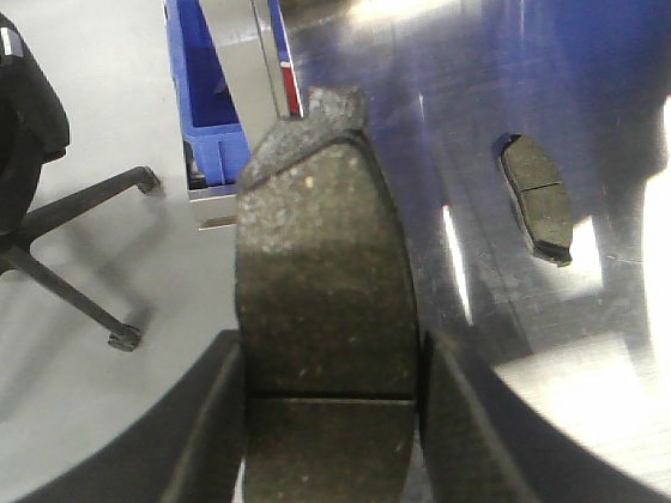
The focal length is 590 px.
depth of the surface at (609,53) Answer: About 19.3 in.
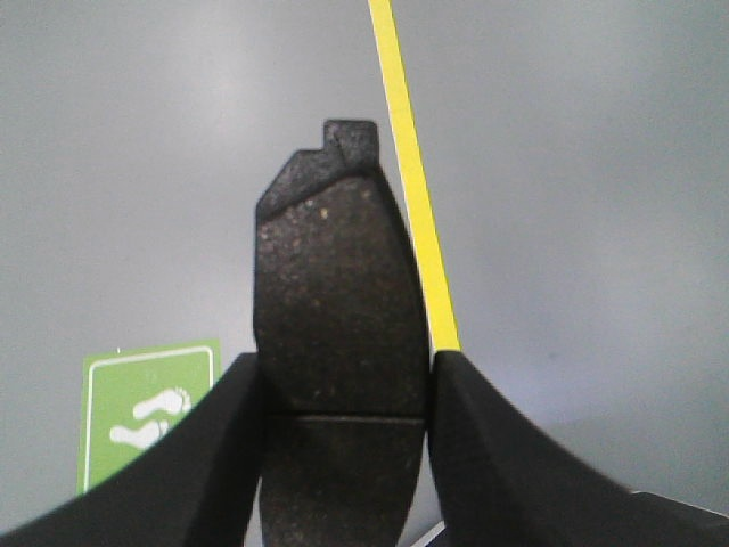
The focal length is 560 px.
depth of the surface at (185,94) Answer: About 54.0 in.
